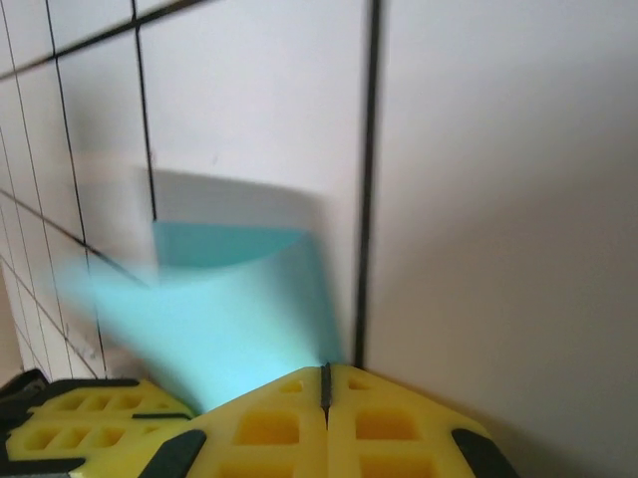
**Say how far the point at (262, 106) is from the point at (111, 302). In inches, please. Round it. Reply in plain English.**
The point at (262, 106) and the point at (111, 302) are 7in apart.

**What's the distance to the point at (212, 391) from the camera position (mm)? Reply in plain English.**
In this image, the depth of the point at (212, 391) is roughly 145mm.

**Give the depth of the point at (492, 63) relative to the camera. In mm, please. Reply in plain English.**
In this image, the depth of the point at (492, 63) is roughly 57mm.

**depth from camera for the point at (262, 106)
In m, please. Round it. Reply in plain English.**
The distance between the lens and the point at (262, 106) is 0.09m.

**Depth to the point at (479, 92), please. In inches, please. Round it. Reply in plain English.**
Along the camera's viewing axis, the point at (479, 92) is 2in out.

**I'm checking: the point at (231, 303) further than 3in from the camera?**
yes

